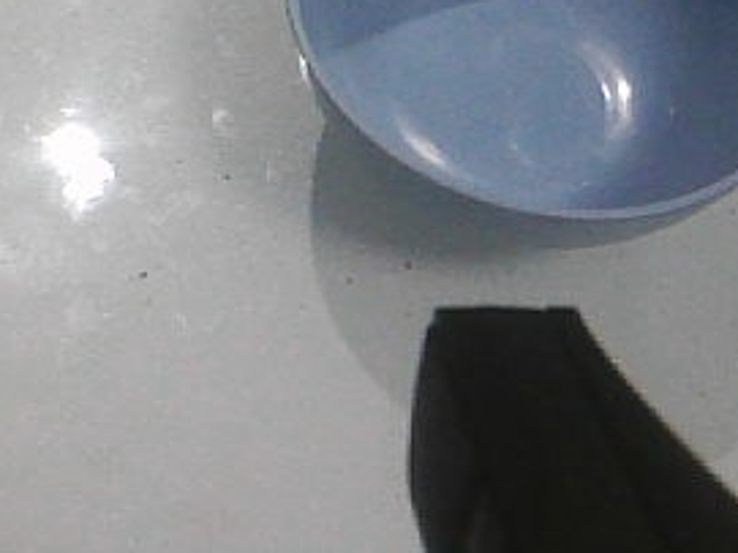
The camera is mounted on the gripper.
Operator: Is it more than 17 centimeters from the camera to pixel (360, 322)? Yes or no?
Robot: yes
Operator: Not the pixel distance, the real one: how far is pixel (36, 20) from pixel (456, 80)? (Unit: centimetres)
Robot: approximately 12.8 centimeters
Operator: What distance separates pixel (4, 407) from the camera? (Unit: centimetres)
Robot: approximately 34.2 centimeters
